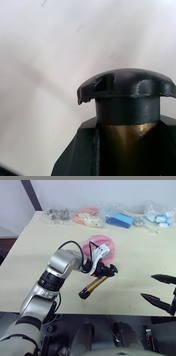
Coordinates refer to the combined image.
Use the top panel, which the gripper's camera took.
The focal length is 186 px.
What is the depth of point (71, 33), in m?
0.235
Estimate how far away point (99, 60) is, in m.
0.237
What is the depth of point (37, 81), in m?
0.196
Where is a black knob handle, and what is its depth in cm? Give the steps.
Pixel: (127, 85)
Edges: (125, 69), (128, 124)
Span in the image = √((128 − 125)² + (124 − 69)²) = 55 px
True span ≈ 2.1 cm
Distance = focal length × true span ÷ span in the image = 186 × 2.1 ÷ 55 = 7.1 cm
